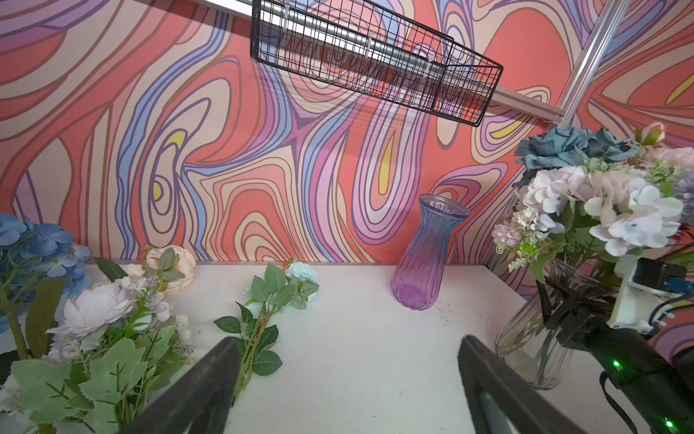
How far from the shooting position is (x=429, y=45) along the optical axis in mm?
520

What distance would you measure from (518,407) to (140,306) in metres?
0.340

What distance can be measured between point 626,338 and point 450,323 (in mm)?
266

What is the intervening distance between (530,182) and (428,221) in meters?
0.177

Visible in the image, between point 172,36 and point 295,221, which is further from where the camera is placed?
point 295,221

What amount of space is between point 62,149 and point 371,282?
621 millimetres

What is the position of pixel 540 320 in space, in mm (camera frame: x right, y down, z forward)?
(336, 176, 425)

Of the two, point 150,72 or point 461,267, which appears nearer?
point 150,72

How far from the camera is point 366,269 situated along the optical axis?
0.627 m

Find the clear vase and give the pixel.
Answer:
(534, 338)

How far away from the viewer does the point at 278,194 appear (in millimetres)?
547

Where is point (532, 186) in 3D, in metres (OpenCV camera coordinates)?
(0.251, -0.035, 0.331)

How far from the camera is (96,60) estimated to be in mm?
380

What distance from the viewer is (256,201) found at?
21.19 inches

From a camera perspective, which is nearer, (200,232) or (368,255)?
(200,232)

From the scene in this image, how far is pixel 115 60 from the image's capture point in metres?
0.387

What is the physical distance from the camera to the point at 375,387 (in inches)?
14.23

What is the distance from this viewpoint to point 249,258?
578 millimetres
